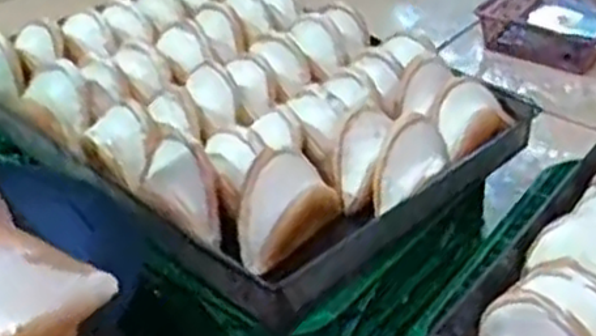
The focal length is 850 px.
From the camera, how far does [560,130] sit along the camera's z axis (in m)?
1.280

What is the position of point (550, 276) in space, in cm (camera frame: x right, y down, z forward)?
(21.0, 9.0, 69.3)

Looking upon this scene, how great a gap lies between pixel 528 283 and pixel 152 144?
430mm

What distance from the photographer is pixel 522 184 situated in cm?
124.9

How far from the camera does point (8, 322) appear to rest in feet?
1.358

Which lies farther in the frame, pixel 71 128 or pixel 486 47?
pixel 486 47

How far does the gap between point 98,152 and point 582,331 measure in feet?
1.718

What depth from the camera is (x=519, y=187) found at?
4.100ft

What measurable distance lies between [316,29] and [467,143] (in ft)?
0.887

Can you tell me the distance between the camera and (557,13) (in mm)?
1660

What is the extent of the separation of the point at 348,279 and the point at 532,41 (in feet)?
2.602

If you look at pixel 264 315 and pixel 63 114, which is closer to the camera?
pixel 264 315

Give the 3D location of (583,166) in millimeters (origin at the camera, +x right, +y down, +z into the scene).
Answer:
(293, -1, 854)

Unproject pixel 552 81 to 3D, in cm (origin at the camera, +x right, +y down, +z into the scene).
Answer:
(45.3, -15.4, 148.2)

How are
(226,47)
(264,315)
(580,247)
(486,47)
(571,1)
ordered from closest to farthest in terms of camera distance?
1. (580,247)
2. (264,315)
3. (226,47)
4. (486,47)
5. (571,1)

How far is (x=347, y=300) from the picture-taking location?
0.845m

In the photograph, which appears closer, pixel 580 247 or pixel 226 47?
pixel 580 247

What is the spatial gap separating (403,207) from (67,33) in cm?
51.4

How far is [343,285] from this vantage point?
0.841 meters

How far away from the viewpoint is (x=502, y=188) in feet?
4.083

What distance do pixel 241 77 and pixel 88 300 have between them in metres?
0.554

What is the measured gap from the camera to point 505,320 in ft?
2.128

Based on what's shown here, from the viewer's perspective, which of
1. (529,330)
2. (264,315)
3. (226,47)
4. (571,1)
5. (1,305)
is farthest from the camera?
(571,1)
